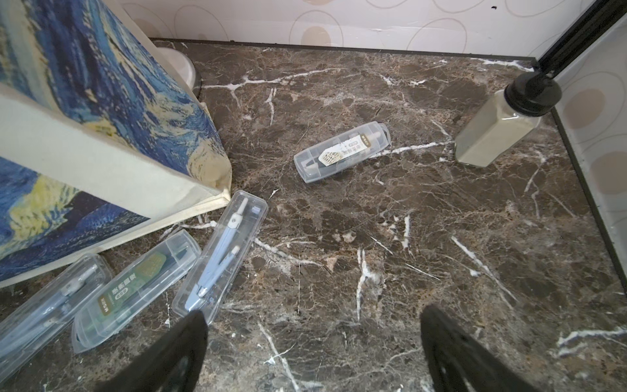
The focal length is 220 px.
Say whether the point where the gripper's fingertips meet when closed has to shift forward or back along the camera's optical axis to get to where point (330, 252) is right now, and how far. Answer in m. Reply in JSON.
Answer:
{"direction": "forward", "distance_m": 0.165}

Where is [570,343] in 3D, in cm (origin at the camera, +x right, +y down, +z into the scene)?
(26.4, 14.1, 22.3)

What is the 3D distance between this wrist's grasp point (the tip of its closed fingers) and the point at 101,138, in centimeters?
14.8

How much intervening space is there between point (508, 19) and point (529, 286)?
38.9 cm

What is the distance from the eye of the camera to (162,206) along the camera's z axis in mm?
218

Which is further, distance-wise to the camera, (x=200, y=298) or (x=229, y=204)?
(x=229, y=204)

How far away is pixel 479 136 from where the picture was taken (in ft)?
0.841

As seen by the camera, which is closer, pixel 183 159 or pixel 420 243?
pixel 183 159

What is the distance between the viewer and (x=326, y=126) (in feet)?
1.076

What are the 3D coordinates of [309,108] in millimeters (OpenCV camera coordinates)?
(-4, -125, 342)

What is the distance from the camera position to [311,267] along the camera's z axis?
25.4cm

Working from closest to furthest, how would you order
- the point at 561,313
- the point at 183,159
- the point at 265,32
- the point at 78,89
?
the point at 78,89
the point at 183,159
the point at 561,313
the point at 265,32

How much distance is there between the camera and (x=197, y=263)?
0.248m

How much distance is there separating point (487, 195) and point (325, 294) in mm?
238

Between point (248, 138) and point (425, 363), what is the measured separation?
0.328 meters

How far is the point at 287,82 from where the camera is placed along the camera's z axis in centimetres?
36.1

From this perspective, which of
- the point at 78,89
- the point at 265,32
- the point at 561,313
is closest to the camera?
the point at 78,89

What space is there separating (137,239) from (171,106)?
17.3cm

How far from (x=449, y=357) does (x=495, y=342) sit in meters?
0.223

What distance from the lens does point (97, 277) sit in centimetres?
24.3

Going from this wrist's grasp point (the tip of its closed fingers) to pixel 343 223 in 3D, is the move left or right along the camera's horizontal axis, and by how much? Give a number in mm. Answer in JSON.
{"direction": "right", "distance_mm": 38}

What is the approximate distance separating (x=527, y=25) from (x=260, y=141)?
1.550 ft

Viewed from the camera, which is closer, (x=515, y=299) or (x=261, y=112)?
(x=515, y=299)

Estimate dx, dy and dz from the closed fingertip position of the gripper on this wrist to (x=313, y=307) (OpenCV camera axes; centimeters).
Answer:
(0.1, 6.4, 14.3)

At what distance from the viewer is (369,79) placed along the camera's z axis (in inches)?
14.32

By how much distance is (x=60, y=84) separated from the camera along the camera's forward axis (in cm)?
10.4

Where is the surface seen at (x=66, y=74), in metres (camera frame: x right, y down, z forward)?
(-0.120, -0.055, 0.107)
